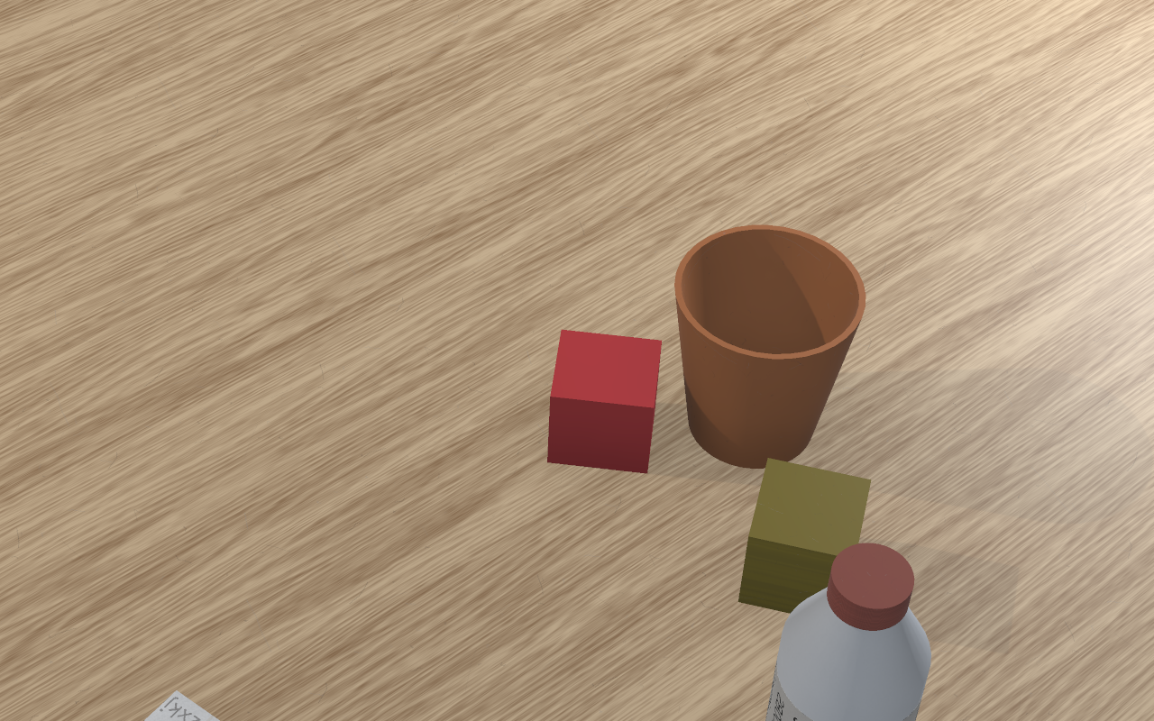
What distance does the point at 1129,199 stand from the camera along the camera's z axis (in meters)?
1.118

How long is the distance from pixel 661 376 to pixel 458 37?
28.4 cm

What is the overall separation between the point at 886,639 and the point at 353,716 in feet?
0.791

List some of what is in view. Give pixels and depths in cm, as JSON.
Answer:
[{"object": "cup", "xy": [764, 314], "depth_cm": 98.9}, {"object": "bottle", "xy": [854, 645], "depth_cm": 75.5}]

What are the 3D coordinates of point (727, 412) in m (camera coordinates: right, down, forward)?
(0.068, 0.023, 0.944)

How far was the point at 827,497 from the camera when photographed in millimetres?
905

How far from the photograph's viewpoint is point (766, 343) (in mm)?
1000

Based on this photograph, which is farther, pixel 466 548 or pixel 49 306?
pixel 49 306

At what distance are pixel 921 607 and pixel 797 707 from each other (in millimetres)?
161

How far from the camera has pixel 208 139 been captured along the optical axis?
3.682 ft

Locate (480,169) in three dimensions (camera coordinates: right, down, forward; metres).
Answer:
(-0.051, -0.102, 1.114)

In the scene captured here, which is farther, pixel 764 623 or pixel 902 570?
pixel 764 623

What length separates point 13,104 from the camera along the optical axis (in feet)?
3.728

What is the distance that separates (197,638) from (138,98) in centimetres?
37.0

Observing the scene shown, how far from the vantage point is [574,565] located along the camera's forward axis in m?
0.932

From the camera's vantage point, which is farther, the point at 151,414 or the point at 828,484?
the point at 151,414

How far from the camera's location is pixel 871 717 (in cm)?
76.6

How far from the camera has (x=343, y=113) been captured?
44.96 inches
